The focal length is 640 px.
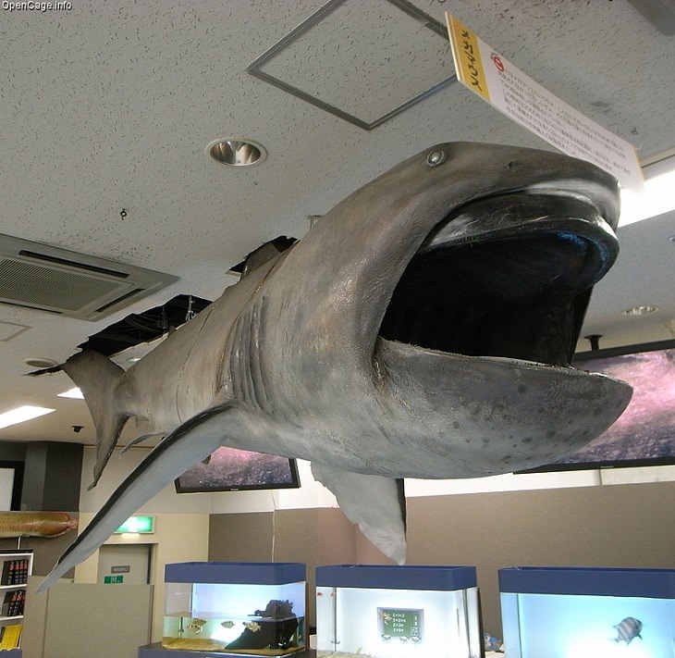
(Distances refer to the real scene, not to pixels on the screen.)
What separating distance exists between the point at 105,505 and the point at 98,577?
9413mm

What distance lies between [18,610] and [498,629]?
22.4ft

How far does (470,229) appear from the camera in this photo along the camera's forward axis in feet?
2.95

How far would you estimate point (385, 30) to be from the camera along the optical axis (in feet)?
4.59

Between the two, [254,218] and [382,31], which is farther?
[254,218]

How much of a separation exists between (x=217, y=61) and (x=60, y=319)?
218cm

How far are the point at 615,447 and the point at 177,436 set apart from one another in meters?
3.09

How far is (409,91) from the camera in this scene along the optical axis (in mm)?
1615

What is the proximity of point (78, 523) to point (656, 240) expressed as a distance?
9.03 m

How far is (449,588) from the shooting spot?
4.00 metres

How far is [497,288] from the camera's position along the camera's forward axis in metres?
1.11

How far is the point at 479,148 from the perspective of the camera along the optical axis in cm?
97

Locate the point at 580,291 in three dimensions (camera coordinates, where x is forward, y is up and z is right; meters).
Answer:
(1.06, 0.06, 0.40)

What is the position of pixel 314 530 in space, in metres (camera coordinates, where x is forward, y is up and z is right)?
(6.82, -2.15, -0.24)

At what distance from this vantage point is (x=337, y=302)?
1009mm

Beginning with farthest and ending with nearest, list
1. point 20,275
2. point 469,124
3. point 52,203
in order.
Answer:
point 20,275, point 52,203, point 469,124

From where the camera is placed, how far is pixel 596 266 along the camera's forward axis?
0.97 m

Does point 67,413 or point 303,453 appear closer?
point 303,453

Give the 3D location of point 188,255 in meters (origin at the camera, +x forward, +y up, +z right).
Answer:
(2.58, 0.30, -0.60)

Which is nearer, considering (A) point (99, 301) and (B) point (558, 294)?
(B) point (558, 294)

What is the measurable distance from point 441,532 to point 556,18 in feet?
16.9

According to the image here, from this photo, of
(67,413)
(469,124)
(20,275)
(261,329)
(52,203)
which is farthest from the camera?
(67,413)

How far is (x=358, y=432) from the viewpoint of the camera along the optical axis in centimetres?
103
